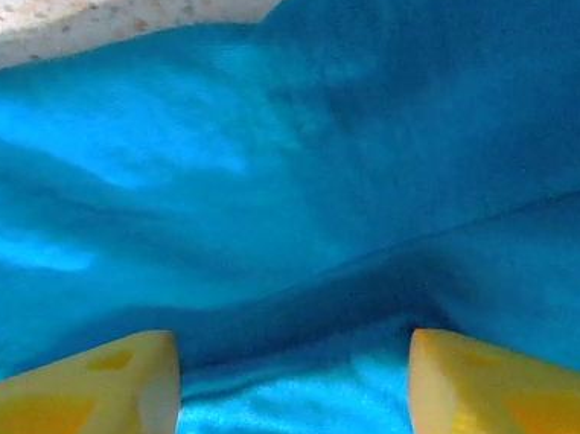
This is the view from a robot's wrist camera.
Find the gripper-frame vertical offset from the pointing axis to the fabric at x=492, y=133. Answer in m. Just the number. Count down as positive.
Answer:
-0.023
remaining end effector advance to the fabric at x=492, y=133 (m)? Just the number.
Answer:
0.033
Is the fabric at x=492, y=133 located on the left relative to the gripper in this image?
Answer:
no
